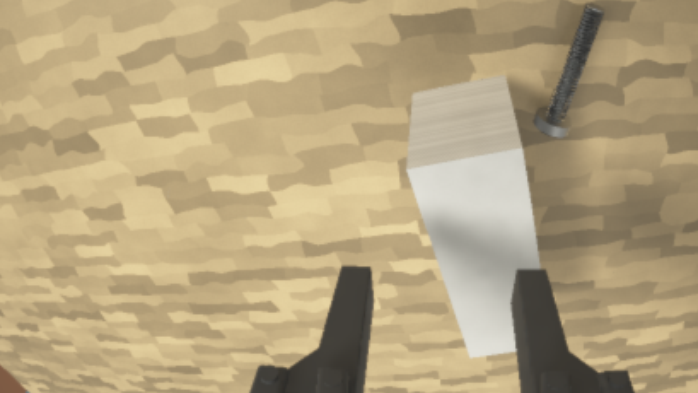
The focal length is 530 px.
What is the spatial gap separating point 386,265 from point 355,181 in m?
0.056

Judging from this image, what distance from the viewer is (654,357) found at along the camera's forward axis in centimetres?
30.3

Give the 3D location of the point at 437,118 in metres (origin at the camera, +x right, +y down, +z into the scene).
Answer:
(0.031, -0.028, 0.184)

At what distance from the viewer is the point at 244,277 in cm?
29.3

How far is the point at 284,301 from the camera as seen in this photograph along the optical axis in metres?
0.302

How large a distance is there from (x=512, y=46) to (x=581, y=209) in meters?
0.091

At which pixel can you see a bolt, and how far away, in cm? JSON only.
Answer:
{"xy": [570, 76], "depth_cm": 17.8}

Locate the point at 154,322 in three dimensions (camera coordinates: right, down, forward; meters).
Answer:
(-0.135, 0.084, 0.338)

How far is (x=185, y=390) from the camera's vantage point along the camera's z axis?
0.399 m

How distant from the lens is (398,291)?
0.929ft

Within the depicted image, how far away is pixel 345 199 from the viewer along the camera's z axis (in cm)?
24.6

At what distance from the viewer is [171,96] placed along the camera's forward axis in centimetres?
22.2

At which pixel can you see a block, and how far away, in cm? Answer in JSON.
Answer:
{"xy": [473, 202], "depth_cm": 17.2}

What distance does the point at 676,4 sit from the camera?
16.2 cm
